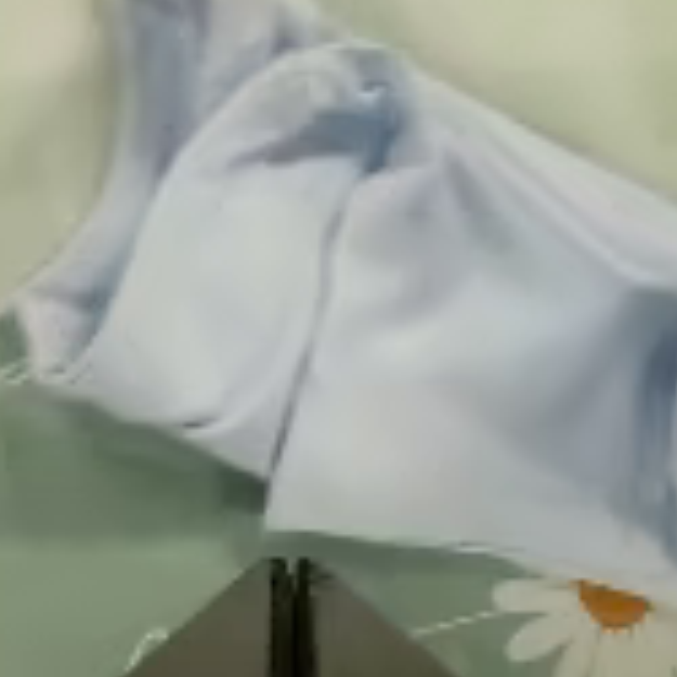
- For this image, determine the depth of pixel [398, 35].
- Approximately 511 millimeters.
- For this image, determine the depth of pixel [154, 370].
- Approximately 426 millimeters.
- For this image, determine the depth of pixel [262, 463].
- Approximately 444 millimeters.
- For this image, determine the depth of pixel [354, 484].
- Approximately 458 millimeters.
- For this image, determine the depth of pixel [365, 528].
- Approximately 460 millimeters.
